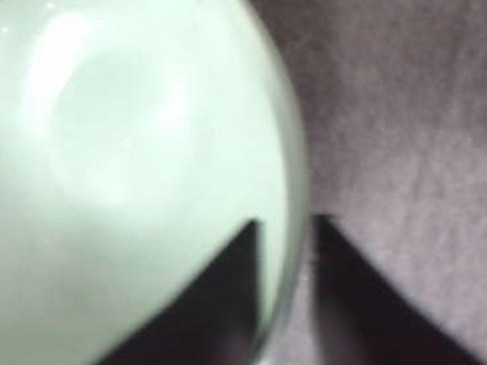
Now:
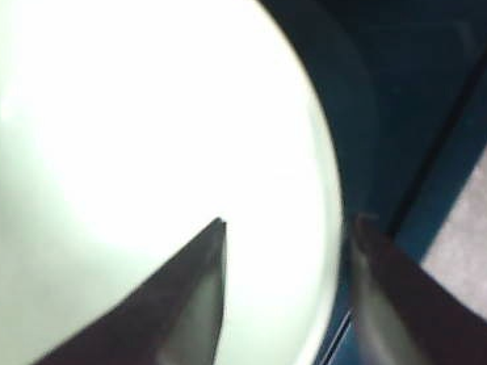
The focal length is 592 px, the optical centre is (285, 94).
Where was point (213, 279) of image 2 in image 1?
on the gripper
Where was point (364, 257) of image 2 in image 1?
on the gripper
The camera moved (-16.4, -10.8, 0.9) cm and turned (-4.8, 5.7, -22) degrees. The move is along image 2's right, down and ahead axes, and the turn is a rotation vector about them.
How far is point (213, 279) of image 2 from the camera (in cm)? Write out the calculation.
Match in image 1: it moves with the camera, so can't triangulate
Depth by eye: about 10.3 cm
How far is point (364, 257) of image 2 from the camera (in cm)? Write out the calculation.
Match in image 1: it moves with the camera, so can't triangulate
Depth by eye: about 10.5 cm
